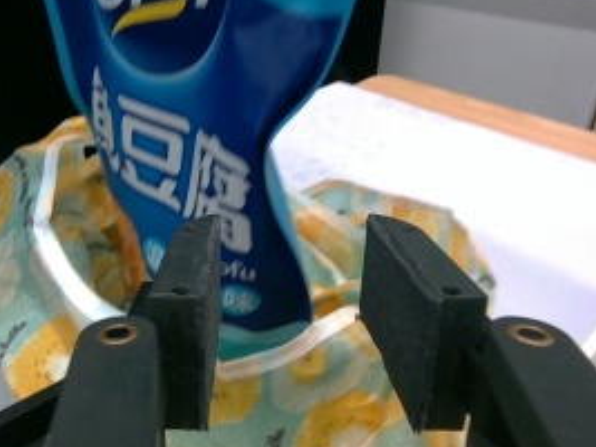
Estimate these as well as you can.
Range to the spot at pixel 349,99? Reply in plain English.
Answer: The estimated depth of the spot at pixel 349,99 from the camera is 54.5 cm.
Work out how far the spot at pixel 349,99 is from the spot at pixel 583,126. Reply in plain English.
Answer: The real-world distance between the spot at pixel 349,99 and the spot at pixel 583,126 is approximately 112.6 cm.
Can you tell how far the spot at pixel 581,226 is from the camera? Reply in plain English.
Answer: The spot at pixel 581,226 has a depth from the camera of 36.0 cm.
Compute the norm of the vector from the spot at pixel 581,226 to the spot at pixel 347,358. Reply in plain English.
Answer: Going straight from the spot at pixel 581,226 to the spot at pixel 347,358 covers 26.0 cm.
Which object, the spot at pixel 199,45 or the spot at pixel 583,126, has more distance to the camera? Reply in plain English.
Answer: Of the spot at pixel 199,45 and the spot at pixel 583,126, the one farther from the camera is the spot at pixel 583,126.
